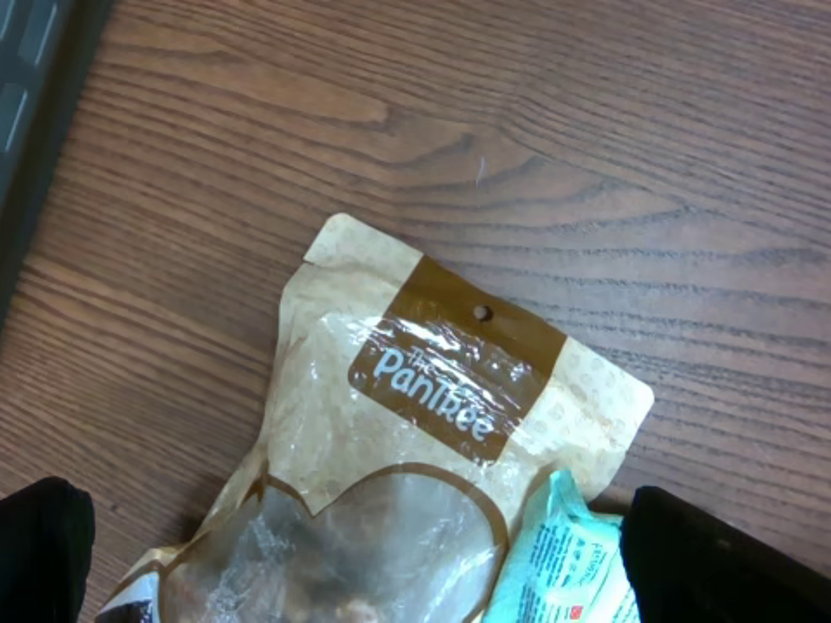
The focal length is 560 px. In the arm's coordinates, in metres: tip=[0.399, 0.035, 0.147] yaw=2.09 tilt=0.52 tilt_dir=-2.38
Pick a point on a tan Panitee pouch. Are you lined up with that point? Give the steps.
Tan Panitee pouch: at (440, 398)
Where the gripper would land: (392, 412)
Offset right in the picture ≈ 0.018 m
Offset up in the picture ≈ 0.006 m
Picture right, in the arm's axes = (cos(yaw), sin(yaw)) = (cos(2.09), sin(2.09)) = (-0.496, 0.868)
Picture up, in the arm's axes = (-sin(yaw), cos(yaw)) = (-0.868, -0.496)
Move = offset right × picture right + offset up × picture up = 0.018 × (-0.496, 0.868) + 0.006 × (-0.868, -0.496) = (-0.014, 0.013) m
New position = tip + move = (0.399, 0.035) + (-0.014, 0.013) = (0.385, 0.048) m
Distance to move = √((-0.014)² + 0.013²) = 0.019 m
Lined up (within 0.02 m)? 0.019 < 0.02, so yes
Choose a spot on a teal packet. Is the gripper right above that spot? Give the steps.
Teal packet: at (563, 582)
Where the gripper would land: (392, 412)
Offset right in the picture ≈ 0.064 m
Offset up in the picture ≈ -0.060 m
Picture right, in the arm's axes = (cos(yaw), sin(yaw)) = (cos(2.09), sin(2.09)) = (-0.496, 0.868)
Picture up, in the arm's axes = (-sin(yaw), cos(yaw)) = (-0.868, -0.496)
Move = offset right × picture right + offset up × picture up = 0.064 × (-0.496, 0.868) + (-0.060) × (-0.868, -0.496) = (0.020, 0.085) m
New position = tip + move = (0.399, 0.035) + (0.020, 0.085) = (0.419, 0.120) m
Distance to move = √(0.020² + 0.085²) = 0.087 m
Lined up (within 0.02 m)? 0.087 ≥ 0.02, so no
